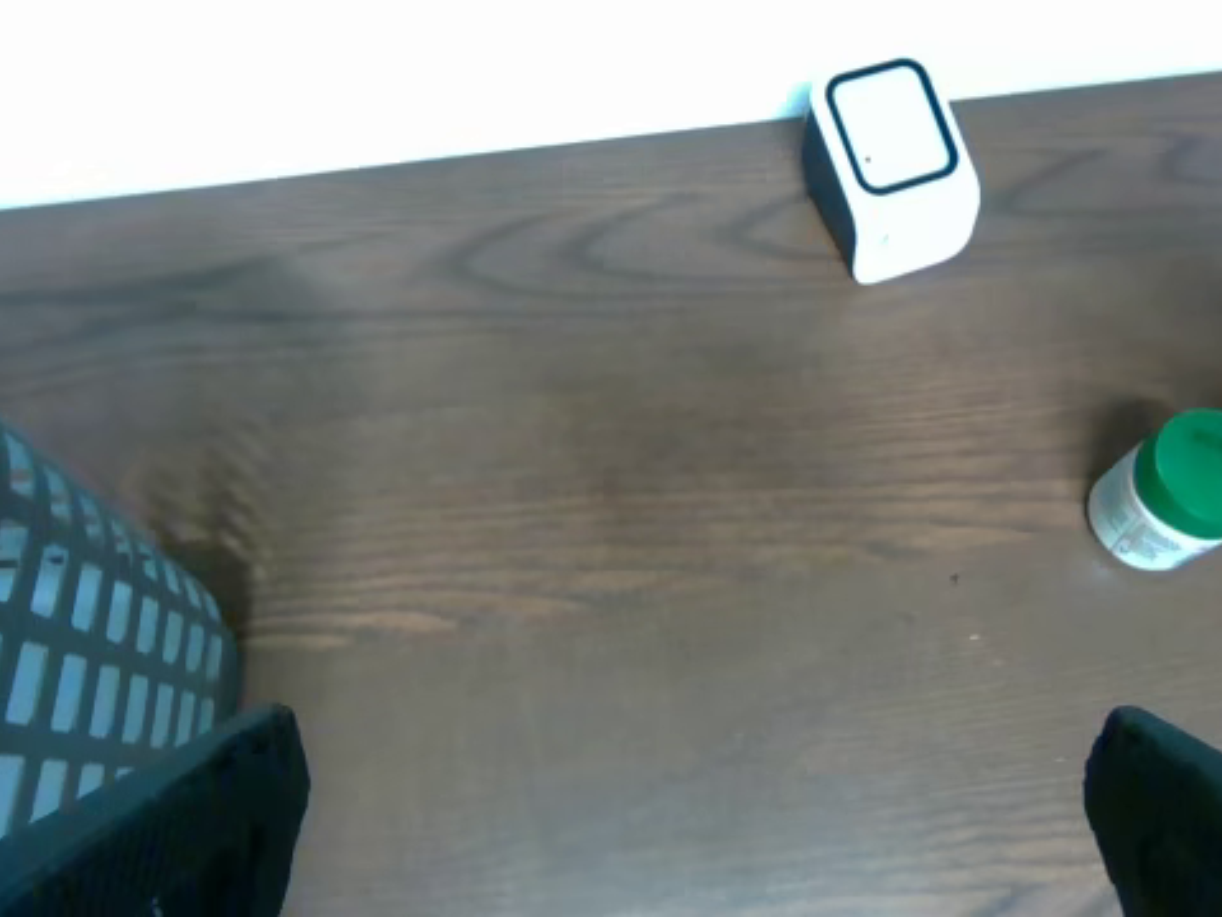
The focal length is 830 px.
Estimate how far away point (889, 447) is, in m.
0.522
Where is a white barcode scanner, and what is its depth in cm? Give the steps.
Location: (892, 177)
Opposite edges: (855, 70), (921, 266)
Apparent size = sqrt((921 - 855)^2 + (266 - 70)^2) = 207 px
Physical size ≈ 13.3 cm
Depth = focal length * physical size / apparent size = 830 * 13.3 / 207 = 53.3 cm
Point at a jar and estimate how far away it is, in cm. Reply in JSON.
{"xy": [1190, 487], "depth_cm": 42.1}
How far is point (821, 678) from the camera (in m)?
0.464
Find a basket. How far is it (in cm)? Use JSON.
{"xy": [54, 658], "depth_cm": 28.8}
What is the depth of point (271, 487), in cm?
51.0
